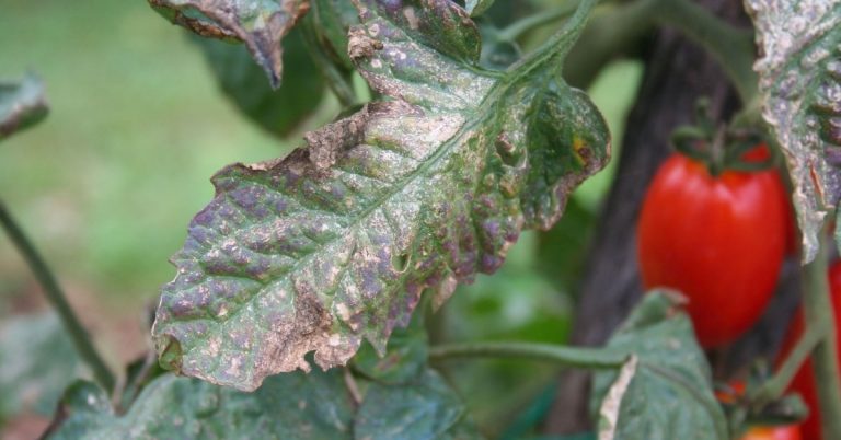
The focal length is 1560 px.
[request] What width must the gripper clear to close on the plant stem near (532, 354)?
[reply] In reality, the plant stem near (532, 354) is 0.5 cm wide.
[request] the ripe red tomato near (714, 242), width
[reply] Measured across, the ripe red tomato near (714, 242) comes to 5.0 cm.
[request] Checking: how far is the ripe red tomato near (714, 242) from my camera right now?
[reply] The camera is separated from the ripe red tomato near (714, 242) by 52.4 cm.
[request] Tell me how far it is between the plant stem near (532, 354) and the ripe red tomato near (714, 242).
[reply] The Euclidean distance from the plant stem near (532, 354) to the ripe red tomato near (714, 242) measures 8.1 cm.
